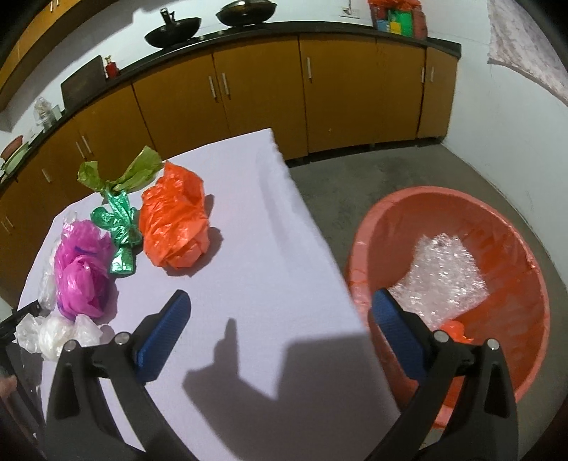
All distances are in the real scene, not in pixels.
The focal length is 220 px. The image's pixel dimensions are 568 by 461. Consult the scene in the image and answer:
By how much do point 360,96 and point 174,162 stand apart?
101.4 centimetres

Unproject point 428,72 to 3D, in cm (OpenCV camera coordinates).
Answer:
(86.9, -94.9, 81.3)

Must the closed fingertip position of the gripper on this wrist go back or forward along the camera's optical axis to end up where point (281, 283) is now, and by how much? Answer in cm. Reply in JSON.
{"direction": "forward", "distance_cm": 3.8}

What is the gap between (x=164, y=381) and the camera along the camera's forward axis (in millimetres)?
119

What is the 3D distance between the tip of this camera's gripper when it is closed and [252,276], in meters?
0.053

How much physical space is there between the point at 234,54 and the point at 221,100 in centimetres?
22.8

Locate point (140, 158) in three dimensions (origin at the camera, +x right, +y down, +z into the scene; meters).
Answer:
(-0.235, -0.120, 0.289)

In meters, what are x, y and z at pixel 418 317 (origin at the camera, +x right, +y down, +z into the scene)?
(0.058, 0.037, 0.074)

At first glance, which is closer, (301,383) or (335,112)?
(301,383)

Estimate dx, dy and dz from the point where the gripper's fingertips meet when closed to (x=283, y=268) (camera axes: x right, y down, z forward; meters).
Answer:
(-0.001, -0.006, 0.045)

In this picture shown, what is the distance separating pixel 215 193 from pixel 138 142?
2.987ft

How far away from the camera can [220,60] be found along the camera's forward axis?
26.50 inches

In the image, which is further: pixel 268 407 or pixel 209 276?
pixel 209 276

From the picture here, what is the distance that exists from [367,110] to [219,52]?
0.801 m

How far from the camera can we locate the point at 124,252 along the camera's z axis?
192 millimetres

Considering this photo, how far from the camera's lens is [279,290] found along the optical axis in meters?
0.162

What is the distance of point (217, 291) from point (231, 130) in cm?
94.1

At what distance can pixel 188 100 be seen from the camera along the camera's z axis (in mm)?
764

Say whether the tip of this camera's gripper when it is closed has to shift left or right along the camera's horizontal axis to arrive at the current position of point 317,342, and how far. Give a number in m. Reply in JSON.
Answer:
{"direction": "right", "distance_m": 0.022}

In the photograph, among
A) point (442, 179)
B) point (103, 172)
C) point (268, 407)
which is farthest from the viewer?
point (442, 179)

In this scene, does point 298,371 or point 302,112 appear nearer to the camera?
point 298,371

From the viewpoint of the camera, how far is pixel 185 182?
0.659 ft

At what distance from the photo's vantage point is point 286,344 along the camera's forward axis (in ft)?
0.440

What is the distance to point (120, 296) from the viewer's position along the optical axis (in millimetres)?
172

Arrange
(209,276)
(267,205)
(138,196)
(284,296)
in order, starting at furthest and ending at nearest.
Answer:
1. (138,196)
2. (267,205)
3. (209,276)
4. (284,296)

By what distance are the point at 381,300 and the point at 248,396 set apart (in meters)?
0.105

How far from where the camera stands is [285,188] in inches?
8.87
